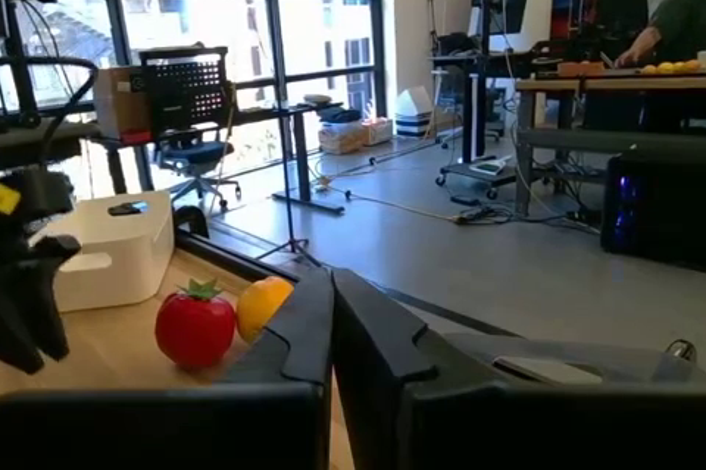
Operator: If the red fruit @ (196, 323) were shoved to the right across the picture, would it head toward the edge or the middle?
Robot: the middle
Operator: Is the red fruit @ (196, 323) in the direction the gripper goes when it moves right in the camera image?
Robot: no
